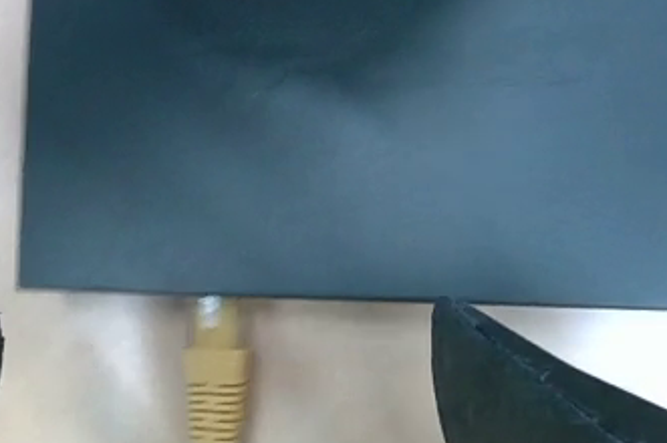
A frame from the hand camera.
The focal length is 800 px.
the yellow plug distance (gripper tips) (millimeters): 36
